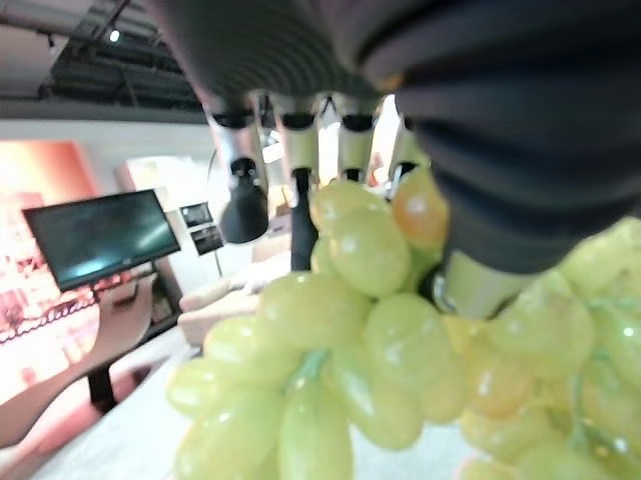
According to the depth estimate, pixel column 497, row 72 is 40 mm from the camera.
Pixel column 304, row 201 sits 146 mm from the camera.
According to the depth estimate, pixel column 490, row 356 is 108 mm from the camera.
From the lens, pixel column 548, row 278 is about 104 mm away.
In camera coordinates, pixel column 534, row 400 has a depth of 114 mm.
